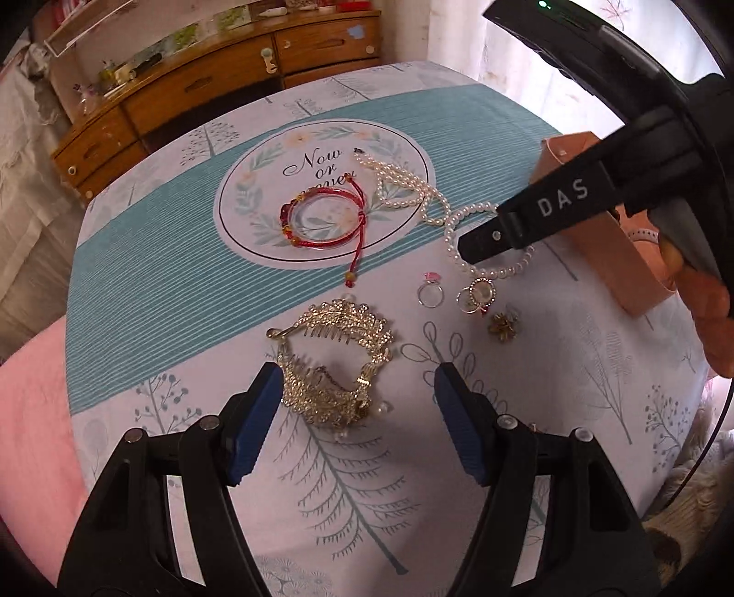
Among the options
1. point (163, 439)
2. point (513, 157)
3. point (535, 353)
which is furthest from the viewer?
point (513, 157)

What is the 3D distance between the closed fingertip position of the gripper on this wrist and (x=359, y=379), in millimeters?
25

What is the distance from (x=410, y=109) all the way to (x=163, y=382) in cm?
37.5

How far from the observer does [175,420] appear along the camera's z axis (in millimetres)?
143

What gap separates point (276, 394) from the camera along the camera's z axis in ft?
0.349

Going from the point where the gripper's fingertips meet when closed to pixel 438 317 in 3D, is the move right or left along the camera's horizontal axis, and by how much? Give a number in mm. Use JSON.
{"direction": "right", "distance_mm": 48}

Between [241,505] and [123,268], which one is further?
[123,268]

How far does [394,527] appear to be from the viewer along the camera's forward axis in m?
0.112

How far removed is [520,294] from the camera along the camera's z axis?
171 millimetres

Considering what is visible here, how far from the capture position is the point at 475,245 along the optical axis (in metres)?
0.157

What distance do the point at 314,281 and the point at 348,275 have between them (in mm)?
24

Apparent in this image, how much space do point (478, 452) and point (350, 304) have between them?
119mm

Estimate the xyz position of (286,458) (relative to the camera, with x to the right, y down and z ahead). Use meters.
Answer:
(-0.041, 0.094, 0.134)

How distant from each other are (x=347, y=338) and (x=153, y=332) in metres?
0.154

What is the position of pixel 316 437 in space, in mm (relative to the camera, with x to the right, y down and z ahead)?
(-24, 82, 139)

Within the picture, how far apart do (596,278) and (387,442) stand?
20.4 centimetres

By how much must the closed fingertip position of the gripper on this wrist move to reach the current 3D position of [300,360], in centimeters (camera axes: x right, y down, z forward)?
(-3.5, 0.7, 3.0)

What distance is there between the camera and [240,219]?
218 millimetres

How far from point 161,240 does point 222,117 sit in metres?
0.238

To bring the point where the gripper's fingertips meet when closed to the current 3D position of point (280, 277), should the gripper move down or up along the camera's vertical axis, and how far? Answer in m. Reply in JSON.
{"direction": "up", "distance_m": 0.043}

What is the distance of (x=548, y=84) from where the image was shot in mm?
307

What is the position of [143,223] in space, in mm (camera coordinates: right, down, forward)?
(-234, -71, 233)

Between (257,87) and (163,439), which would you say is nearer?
(163,439)

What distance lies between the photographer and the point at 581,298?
6.49 inches

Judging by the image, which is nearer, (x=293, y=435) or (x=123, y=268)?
(x=293, y=435)

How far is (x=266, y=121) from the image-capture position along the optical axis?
0.979ft

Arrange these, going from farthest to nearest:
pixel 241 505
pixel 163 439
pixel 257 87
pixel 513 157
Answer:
1. pixel 257 87
2. pixel 513 157
3. pixel 241 505
4. pixel 163 439
